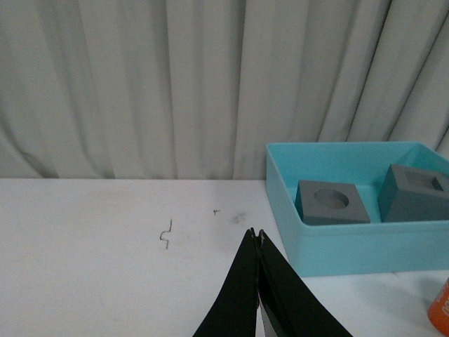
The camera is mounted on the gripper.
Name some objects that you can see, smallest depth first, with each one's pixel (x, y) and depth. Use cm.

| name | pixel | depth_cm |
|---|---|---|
| gray block | [316, 202] | 40.8 |
| gray block | [406, 194] | 44.4 |

